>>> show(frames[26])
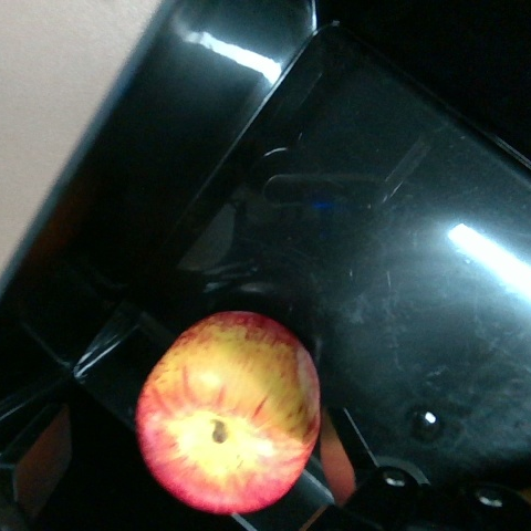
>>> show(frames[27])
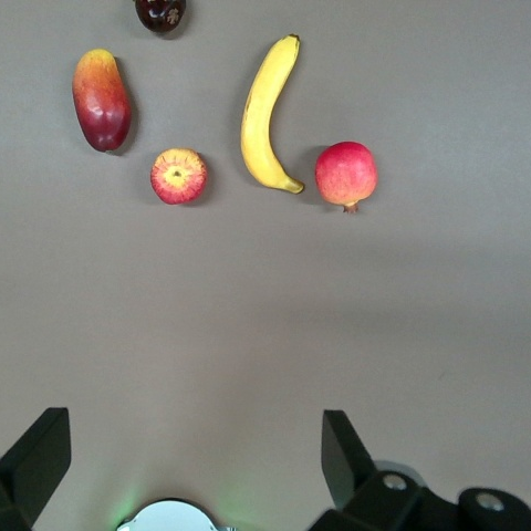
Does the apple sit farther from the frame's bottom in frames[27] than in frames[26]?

Yes.

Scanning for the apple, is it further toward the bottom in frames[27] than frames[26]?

No.

